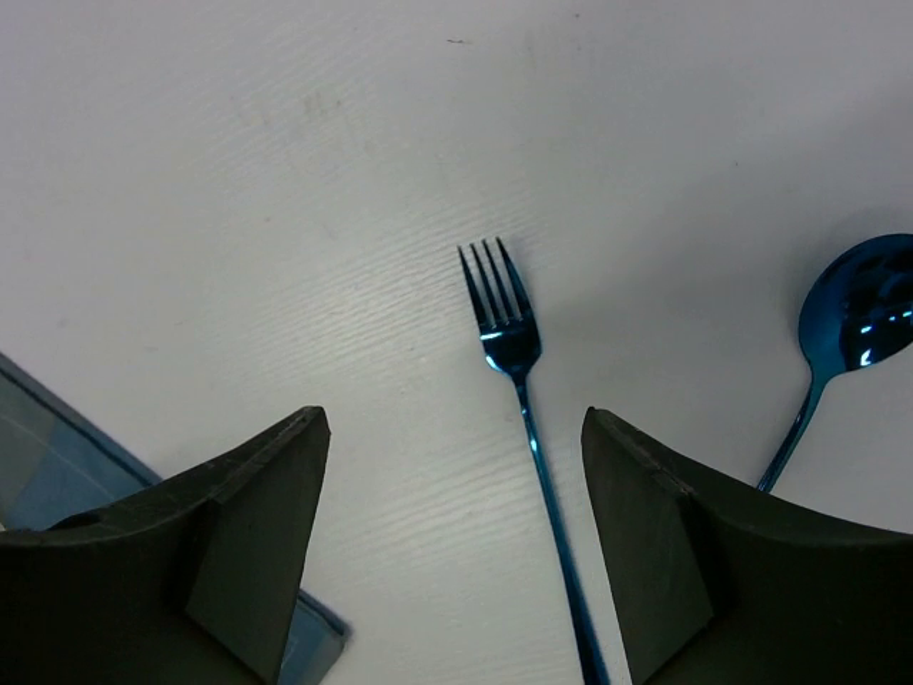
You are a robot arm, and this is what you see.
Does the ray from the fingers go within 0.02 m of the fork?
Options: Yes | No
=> No
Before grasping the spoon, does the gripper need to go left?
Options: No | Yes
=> No
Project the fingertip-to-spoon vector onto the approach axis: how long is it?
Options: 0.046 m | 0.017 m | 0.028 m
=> 0.046 m
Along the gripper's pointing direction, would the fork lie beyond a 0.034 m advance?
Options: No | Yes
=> Yes
